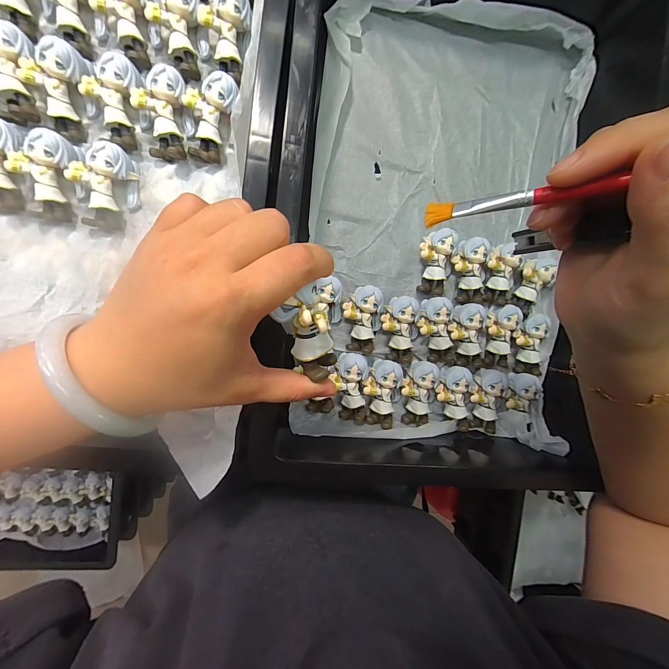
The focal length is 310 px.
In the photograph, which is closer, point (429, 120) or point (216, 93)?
point (216, 93)

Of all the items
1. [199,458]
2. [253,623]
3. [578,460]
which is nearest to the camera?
[253,623]

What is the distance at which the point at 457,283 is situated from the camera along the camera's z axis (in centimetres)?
31.7

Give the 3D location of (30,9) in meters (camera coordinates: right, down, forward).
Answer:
(-0.227, -0.242, 0.231)

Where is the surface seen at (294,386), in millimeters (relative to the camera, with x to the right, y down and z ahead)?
(-21, 27, 161)

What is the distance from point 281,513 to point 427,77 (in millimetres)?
407

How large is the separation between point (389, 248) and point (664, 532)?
0.958 ft

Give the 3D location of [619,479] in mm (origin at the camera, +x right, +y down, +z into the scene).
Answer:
(208, 106, 226)

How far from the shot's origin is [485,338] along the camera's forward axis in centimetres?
32.3

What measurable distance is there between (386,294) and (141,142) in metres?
0.247

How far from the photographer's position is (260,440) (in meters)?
0.276

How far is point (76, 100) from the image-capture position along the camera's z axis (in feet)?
0.777

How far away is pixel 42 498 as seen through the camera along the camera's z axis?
62.6 cm

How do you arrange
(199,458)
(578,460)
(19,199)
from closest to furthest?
(199,458)
(19,199)
(578,460)

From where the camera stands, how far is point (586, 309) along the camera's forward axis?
0.142 m

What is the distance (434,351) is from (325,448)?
0.144 m

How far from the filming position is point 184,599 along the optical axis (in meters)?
0.165

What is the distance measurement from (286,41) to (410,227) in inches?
6.89

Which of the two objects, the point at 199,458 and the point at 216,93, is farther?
the point at 216,93

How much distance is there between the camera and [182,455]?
0.666ft

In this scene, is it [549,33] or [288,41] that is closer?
[288,41]

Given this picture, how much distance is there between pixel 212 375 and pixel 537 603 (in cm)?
28.1

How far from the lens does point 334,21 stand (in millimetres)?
284
